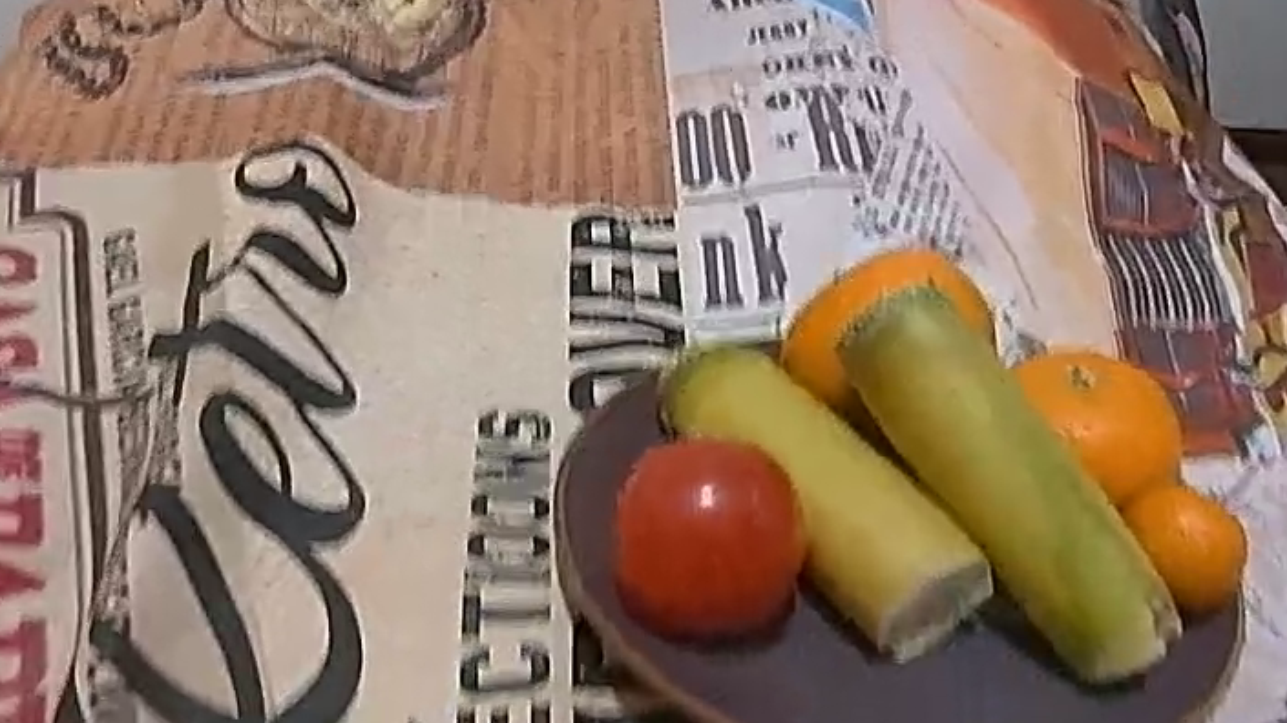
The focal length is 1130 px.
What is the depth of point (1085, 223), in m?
0.441
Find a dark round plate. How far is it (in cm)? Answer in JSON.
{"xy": [981, 711], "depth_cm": 27.0}
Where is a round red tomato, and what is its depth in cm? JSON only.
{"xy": [707, 528], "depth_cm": 25.9}
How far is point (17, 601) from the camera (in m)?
0.268
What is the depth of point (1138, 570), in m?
0.265
